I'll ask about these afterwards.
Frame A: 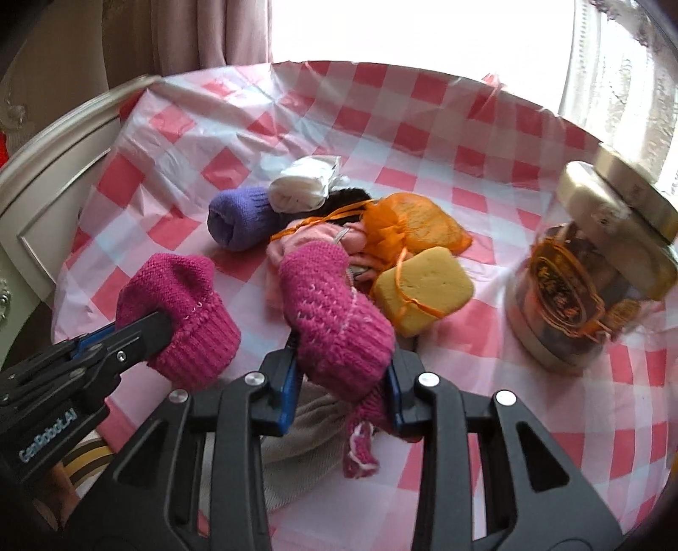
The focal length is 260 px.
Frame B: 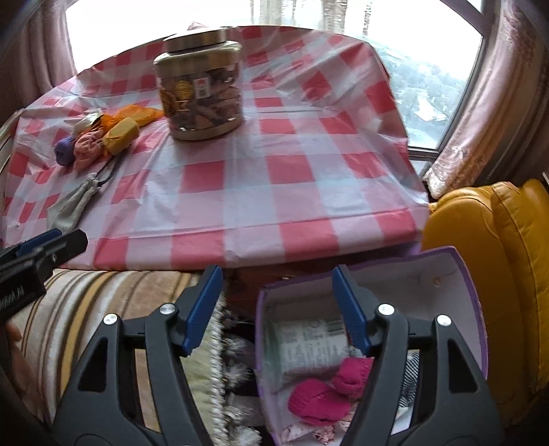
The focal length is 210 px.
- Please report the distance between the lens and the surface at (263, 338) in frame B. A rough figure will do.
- 18 cm
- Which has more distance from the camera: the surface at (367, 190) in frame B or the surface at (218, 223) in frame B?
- the surface at (367, 190) in frame B
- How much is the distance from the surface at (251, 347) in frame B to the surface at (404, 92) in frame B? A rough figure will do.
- 128 cm
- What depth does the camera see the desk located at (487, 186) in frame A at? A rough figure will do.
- 37 cm
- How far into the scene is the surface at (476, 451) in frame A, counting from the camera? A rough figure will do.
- 12 cm
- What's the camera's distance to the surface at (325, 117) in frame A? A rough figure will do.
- 41 cm
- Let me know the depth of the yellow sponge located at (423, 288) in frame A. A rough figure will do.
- 17 cm
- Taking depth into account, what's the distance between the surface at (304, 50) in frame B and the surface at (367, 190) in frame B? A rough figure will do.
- 41 cm
